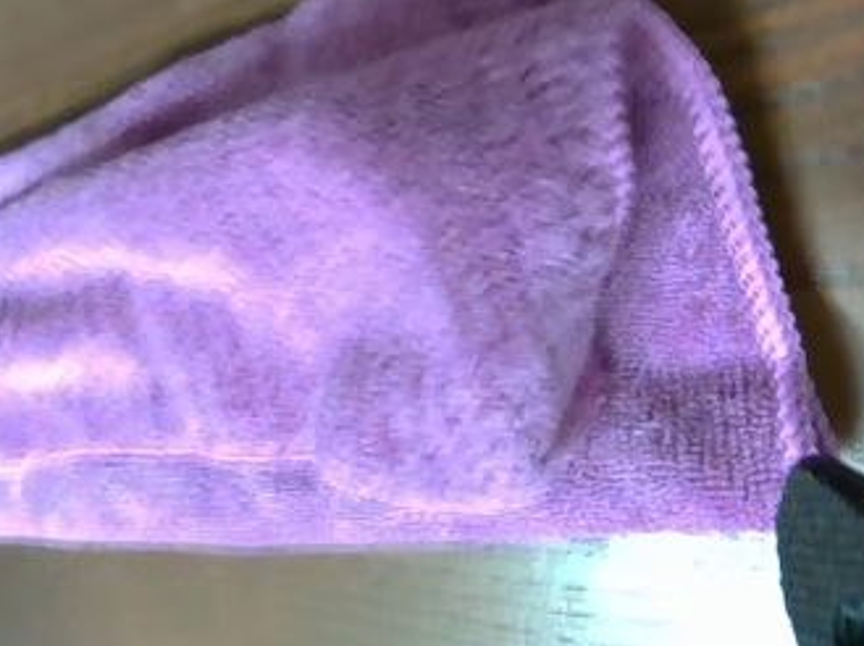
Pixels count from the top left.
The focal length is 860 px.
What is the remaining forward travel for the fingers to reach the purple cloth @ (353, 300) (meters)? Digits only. 0.054
